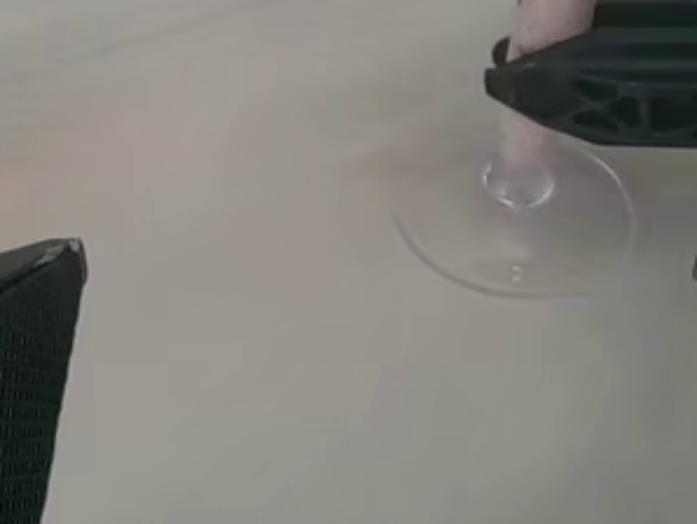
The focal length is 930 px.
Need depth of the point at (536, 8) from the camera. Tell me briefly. Close to 20.3 centimetres.
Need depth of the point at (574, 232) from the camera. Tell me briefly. Close to 24.9 centimetres.
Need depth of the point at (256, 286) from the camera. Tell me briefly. Close to 23.4 centimetres.
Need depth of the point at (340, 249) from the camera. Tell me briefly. Close to 24.4 centimetres.
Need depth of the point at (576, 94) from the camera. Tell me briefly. Close to 20.7 centimetres.
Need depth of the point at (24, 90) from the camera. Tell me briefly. Close to 28.6 centimetres.
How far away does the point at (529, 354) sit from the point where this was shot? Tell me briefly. Around 22.2 centimetres.
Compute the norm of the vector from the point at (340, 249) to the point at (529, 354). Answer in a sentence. I get 5.6 centimetres.
